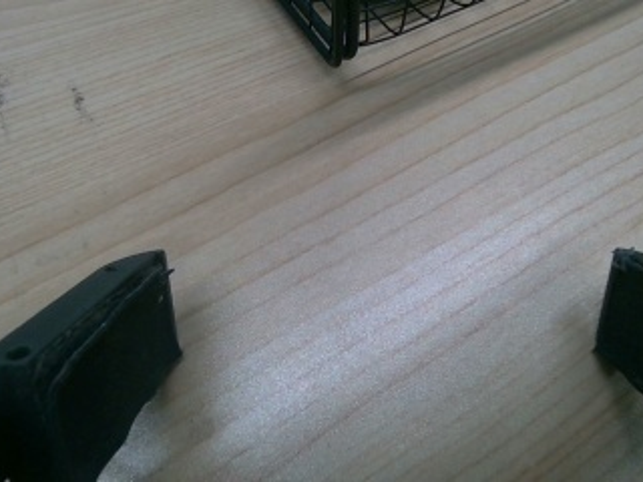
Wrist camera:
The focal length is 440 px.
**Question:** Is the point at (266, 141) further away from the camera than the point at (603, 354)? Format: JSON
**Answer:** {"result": true}

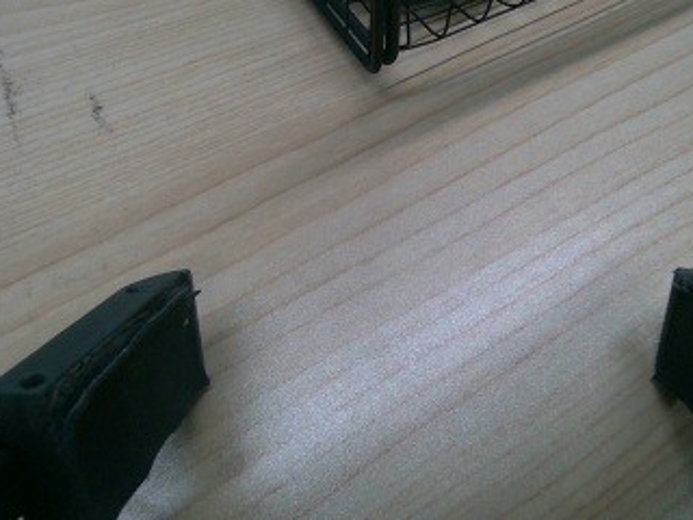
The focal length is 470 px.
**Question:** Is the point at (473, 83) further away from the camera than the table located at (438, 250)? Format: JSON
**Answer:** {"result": true}

